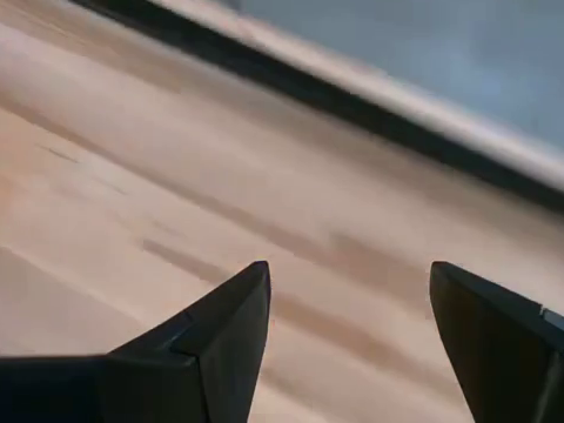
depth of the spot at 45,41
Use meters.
Roughly 0.317 m.
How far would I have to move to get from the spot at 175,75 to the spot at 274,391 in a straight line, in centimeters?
I'd say 24.0 cm.
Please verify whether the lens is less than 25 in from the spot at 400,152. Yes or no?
yes
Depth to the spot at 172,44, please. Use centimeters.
I'd say 30.1 cm.
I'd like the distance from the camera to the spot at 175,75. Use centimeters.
It's about 29.9 cm away.
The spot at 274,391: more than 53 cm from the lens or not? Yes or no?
no
